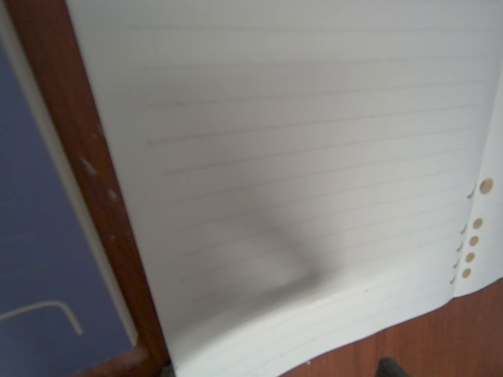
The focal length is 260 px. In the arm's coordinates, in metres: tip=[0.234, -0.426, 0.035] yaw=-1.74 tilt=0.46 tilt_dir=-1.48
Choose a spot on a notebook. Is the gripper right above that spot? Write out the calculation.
Notebook: at (354, 161)
Where the gripper would land: (266, 332)
Error right in the picture ≈ 0.036 m
Error up in the picture ≈ 0.064 m
Picture right, in the arm's axes = (cos(yaw), sin(yaw)) = (cos(-1.74), sin(-1.74)) = (-0.168, -0.986)
Picture up, in the arm's axes = (-sin(yaw), cos(yaw)) = (0.986, -0.168)
Move = error right × picture right + error up × picture up = 0.036 × (-0.168, -0.986) + 0.064 × (0.986, -0.168) = (0.057, -0.046) m
Goal = tip + move = (0.234, -0.426) + (0.057, -0.046) = (0.291, -0.472) m
Distance to move = √(0.057² + (-0.046)²) = 0.073 m
Lined up (within 0.02 m)? 0.073 ≥ 0.02, so no
